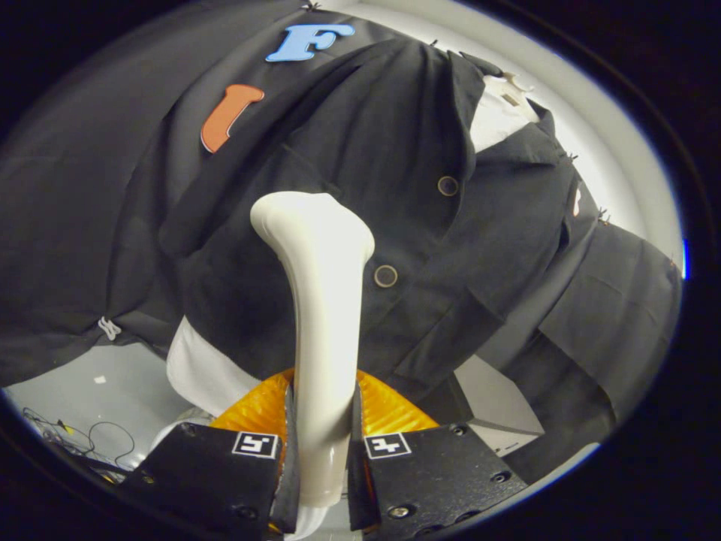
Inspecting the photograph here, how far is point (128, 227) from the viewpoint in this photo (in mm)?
608

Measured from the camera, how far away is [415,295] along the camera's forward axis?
0.815 feet

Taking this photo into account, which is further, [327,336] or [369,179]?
[369,179]

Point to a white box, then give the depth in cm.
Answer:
(494,406), 33.4 cm

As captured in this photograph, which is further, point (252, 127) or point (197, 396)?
point (197, 396)

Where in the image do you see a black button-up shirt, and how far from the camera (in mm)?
(381, 165), 216 mm

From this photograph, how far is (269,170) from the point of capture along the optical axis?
0.21 m

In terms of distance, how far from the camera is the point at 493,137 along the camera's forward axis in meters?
0.22

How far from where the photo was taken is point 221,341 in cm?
22.8

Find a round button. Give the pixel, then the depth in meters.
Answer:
(386, 276), 0.235 meters

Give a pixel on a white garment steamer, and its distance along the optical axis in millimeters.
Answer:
(318,300), 117 millimeters

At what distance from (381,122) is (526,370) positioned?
48.10 inches

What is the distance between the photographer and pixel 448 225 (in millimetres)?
236

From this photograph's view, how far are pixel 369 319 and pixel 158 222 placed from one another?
0.88m

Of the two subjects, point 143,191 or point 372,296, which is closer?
point 372,296

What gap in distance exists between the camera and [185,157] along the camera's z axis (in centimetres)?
57.1

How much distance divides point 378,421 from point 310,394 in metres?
0.04

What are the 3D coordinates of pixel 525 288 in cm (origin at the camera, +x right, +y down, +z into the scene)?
(22.7, 2.4, 28.1)

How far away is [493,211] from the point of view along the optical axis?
0.806 feet

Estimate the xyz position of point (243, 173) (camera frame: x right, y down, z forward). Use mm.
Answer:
(-115, -116, 213)

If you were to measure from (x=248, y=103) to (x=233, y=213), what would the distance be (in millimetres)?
676
